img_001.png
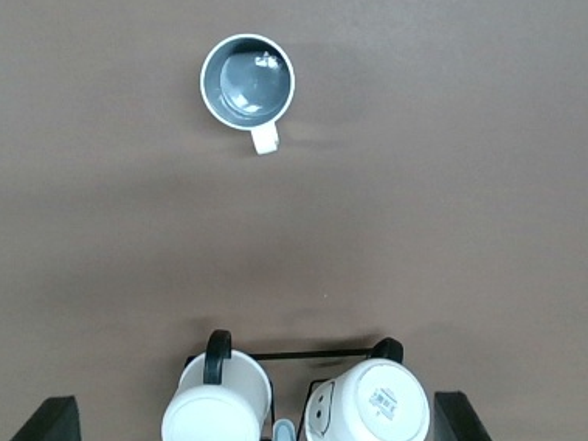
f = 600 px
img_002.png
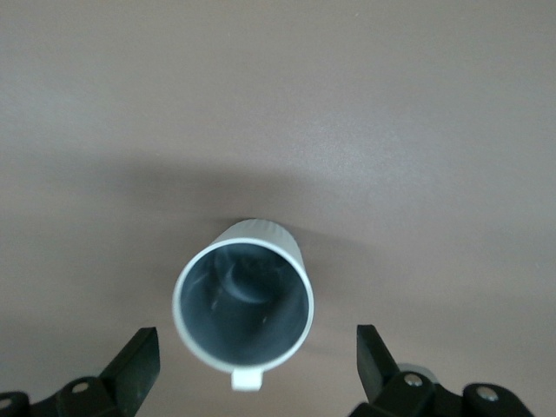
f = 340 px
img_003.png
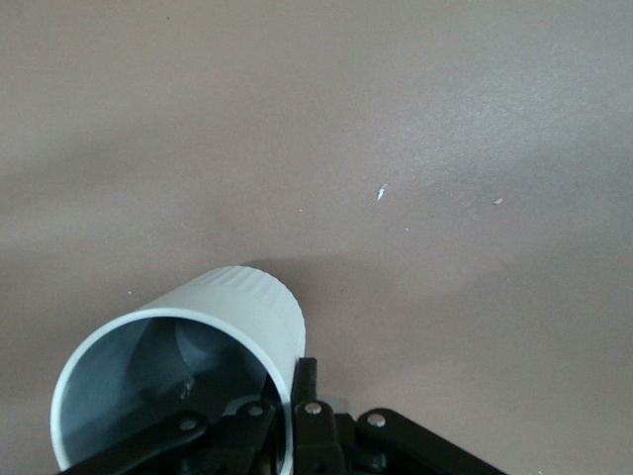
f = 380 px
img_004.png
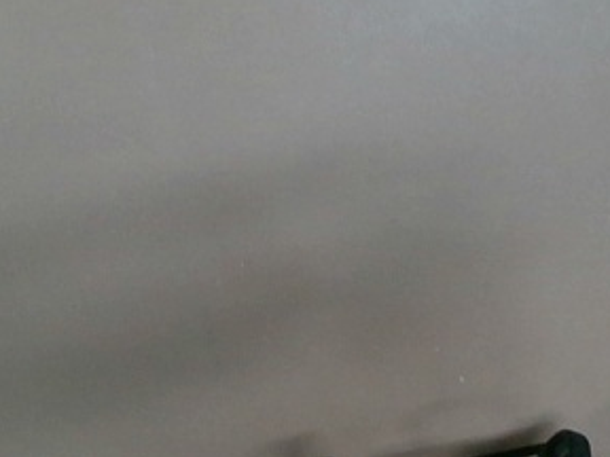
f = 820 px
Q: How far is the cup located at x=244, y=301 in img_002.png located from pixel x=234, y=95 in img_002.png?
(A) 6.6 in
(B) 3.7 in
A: (A) 6.6 in
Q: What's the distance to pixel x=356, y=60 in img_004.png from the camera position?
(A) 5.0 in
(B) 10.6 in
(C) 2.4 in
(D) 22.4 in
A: (D) 22.4 in
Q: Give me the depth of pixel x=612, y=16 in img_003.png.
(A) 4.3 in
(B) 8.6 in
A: (B) 8.6 in
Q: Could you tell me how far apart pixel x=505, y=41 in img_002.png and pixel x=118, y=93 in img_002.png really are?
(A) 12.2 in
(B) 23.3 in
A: (A) 12.2 in
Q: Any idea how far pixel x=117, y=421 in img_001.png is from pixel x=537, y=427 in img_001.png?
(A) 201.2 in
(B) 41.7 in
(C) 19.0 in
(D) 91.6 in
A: (C) 19.0 in
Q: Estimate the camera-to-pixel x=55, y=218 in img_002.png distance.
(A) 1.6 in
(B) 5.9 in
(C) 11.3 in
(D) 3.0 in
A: (C) 11.3 in
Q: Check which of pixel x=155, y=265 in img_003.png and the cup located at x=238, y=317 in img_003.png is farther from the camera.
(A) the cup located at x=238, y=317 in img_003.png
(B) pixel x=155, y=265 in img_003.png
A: (B) pixel x=155, y=265 in img_003.png
